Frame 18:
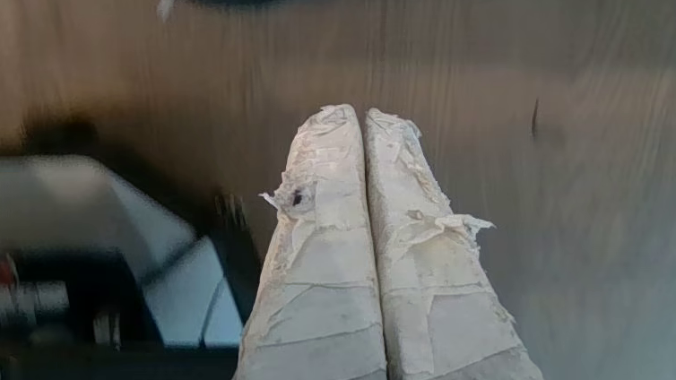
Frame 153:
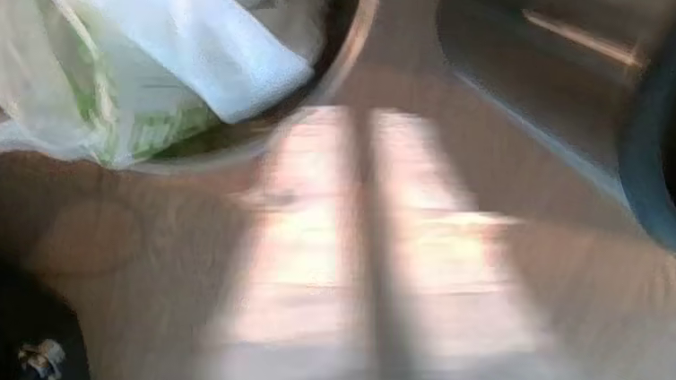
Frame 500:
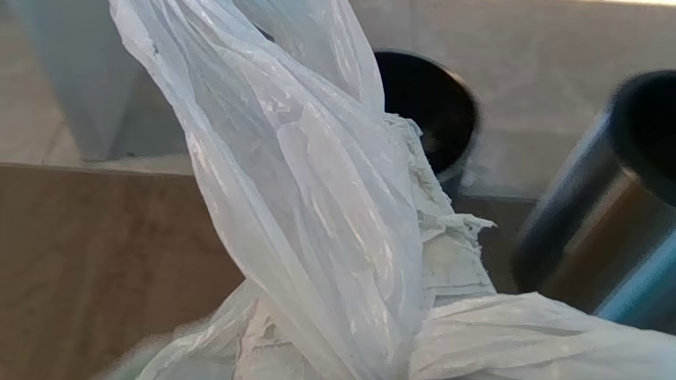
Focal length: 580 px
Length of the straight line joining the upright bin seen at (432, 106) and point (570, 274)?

280 mm.

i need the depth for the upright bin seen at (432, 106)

688 mm.

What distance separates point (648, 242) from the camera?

633 mm.

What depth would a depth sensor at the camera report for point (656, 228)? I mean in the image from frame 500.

616 mm.

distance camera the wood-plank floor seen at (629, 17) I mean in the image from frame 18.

780 mm.

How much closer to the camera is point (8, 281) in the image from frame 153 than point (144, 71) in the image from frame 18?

184 mm.

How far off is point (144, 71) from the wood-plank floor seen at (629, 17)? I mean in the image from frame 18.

660 mm.

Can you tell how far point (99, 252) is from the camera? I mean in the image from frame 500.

832 mm.

